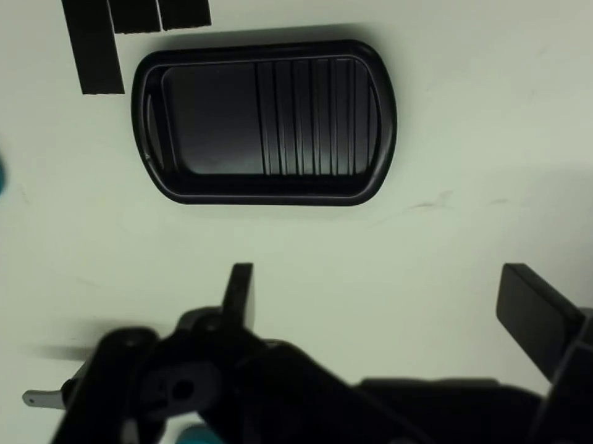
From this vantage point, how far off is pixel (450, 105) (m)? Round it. It's 0.42 m away.
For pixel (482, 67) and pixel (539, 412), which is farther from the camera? Pixel (482, 67) is more distant.
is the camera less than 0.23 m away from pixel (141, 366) Yes
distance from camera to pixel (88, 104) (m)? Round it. 0.48 m.
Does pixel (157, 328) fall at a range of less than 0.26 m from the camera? No
